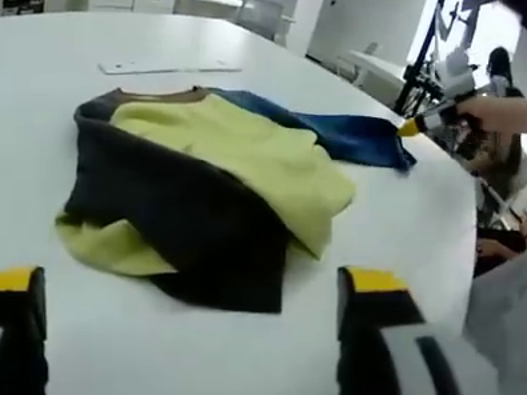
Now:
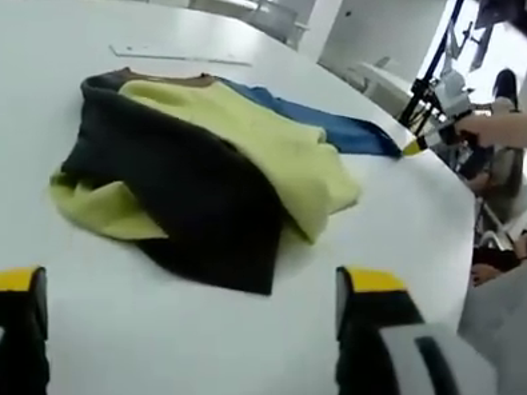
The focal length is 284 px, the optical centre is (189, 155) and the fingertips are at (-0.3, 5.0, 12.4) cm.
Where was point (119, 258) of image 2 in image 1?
[130, 292]
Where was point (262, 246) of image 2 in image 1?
[269, 266]
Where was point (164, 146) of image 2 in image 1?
[164, 179]
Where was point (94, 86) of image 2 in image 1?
[87, 116]
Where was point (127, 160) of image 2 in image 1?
[127, 194]
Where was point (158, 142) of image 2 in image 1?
[157, 175]
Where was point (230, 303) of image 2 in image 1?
[241, 325]
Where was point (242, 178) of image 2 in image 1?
[240, 196]
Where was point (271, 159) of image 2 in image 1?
[266, 173]
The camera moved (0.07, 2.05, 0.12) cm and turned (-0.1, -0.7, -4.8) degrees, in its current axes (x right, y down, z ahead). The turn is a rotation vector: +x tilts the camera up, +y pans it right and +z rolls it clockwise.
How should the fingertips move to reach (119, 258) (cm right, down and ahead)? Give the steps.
Match in image 1: (130, 292)
Lens distortion: too large to triangulate
Depth by eye ≈ 16.2 cm
Right of the camera ≈ -4.3 cm
Down from the camera ≈ 6.3 cm
From the fingertips = (right, down, depth) - fingertips = (-4.3, 6.3, 16.2) - (-0.3, 5.0, 12.4) = (-4.0, 1.3, 3.8) cm
Between the fingers? no
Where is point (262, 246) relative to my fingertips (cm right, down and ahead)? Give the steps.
Match in image 1: (269, 266)
Lens distortion: too large to triangulate
Depth by eye ≈ 17.9 cm
Right of the camera ≈ 4.9 cm
Down from the camera ≈ 6.1 cm
From the fingertips = (right, down, depth) - fingertips = (4.9, 6.1, 17.9) - (-0.3, 5.0, 12.4) = (5.2, 1.1, 5.5) cm
Between the fingers? no
